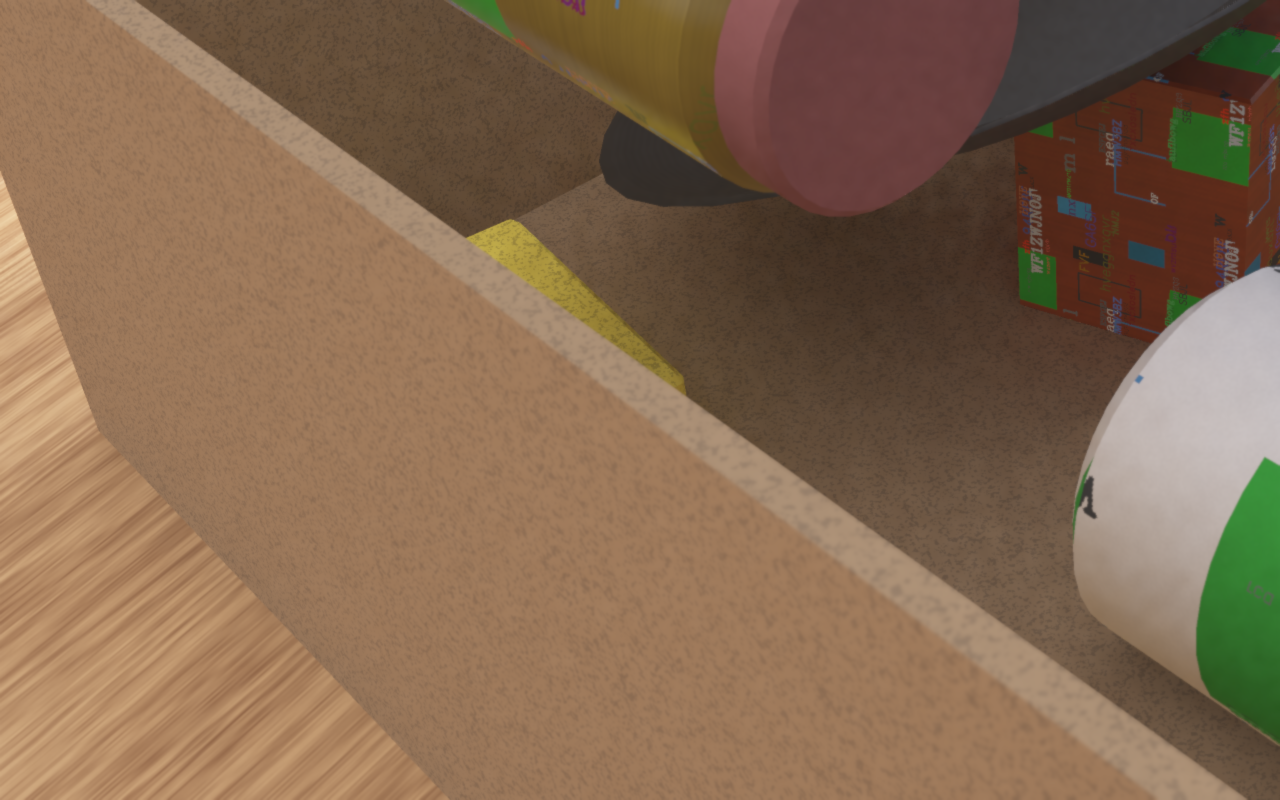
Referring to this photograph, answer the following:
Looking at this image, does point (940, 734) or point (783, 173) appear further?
point (783, 173)

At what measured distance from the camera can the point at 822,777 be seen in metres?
0.30

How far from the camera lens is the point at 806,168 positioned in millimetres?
400

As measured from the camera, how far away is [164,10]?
539 millimetres

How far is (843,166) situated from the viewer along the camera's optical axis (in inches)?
15.98

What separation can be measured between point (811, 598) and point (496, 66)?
1.178 feet

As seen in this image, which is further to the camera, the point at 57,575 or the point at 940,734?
the point at 57,575

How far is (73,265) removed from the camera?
52.3 centimetres

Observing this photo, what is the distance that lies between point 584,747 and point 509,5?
6.06 inches

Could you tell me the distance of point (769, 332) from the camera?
57.9 cm

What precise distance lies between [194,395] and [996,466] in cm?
19.0

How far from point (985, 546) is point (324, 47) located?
21.7 centimetres

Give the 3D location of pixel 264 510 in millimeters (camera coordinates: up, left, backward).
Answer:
(-24, 83, -483)

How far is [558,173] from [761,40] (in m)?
0.26

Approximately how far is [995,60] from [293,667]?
216 mm

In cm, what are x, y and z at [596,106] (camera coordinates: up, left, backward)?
(8.6, 1.3, -63.8)

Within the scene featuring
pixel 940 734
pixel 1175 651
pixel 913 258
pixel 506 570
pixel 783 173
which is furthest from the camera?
pixel 913 258

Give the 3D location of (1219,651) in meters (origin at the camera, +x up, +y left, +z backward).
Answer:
(-0.047, -0.109, -0.411)

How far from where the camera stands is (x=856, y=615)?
0.27m

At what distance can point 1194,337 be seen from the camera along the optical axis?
420 mm

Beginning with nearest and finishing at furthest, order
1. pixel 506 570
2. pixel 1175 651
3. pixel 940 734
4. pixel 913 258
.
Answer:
pixel 940 734
pixel 506 570
pixel 1175 651
pixel 913 258

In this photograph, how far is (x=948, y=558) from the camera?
1.650 ft
